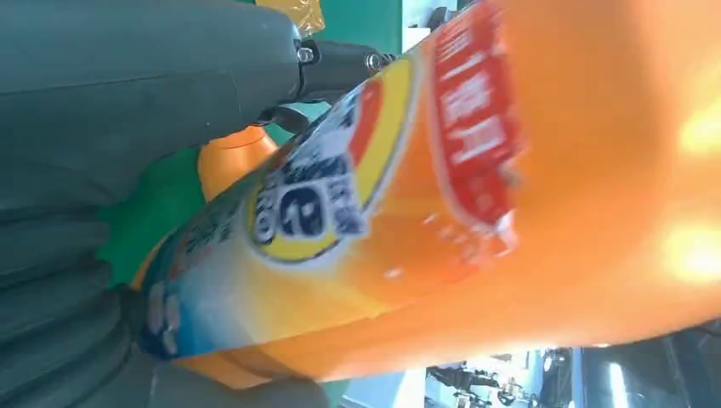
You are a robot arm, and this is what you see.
(1) What's the length of the vector from the point at 116,232 to the point at 130,269? Measure in cm.
Solution: Around 3.5 cm
(2) Is the point at 371,384 or the point at 130,269 the nearer one?
Solution: The point at 130,269
(3) distance camera the point at 217,184
Measure in cm.
Solution: Around 31.3 cm
